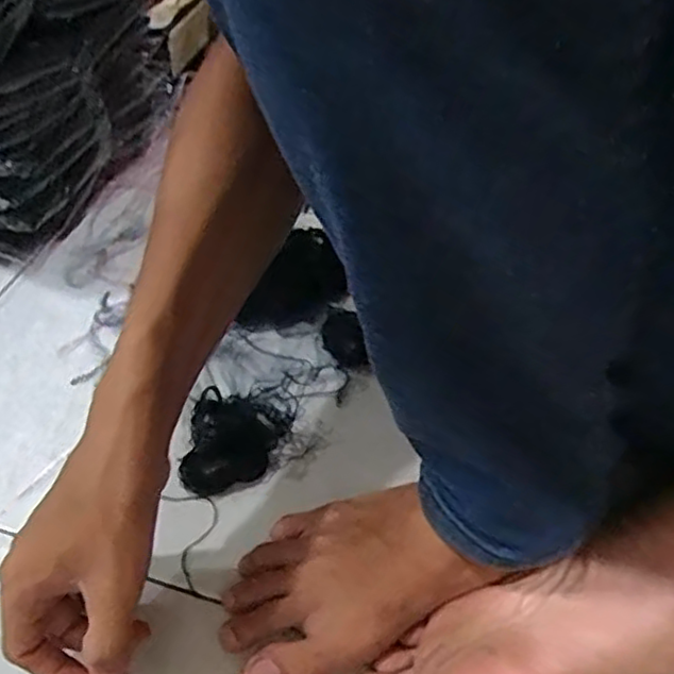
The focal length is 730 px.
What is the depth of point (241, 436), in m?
0.468
